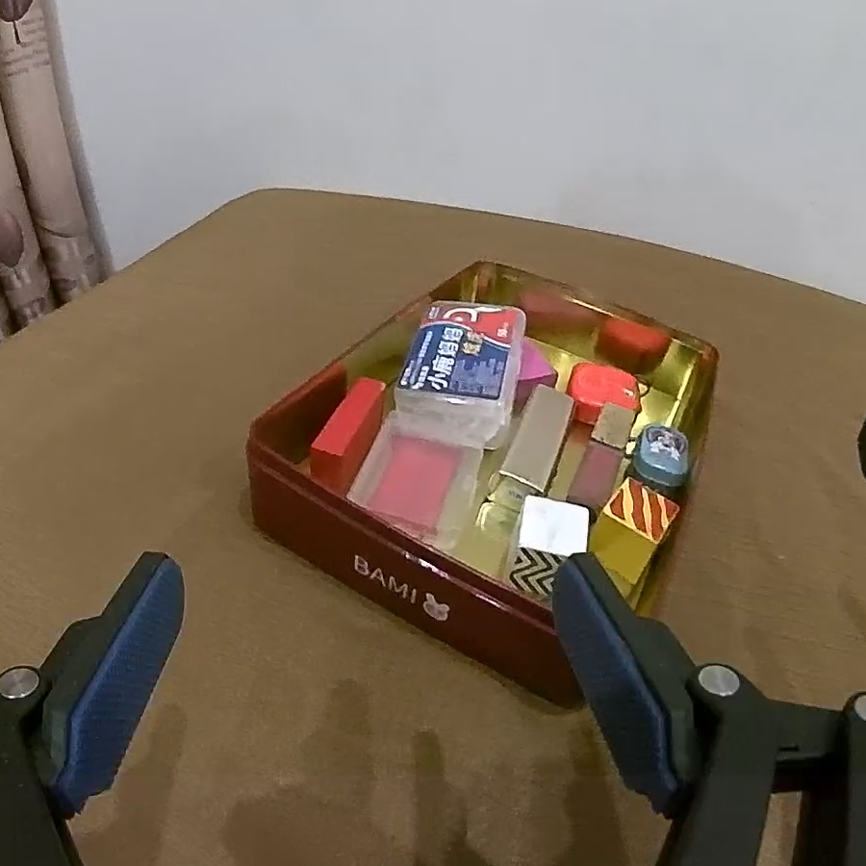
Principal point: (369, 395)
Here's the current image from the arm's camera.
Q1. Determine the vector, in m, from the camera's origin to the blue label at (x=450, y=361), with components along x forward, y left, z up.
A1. (0.279, -0.040, 0.019)

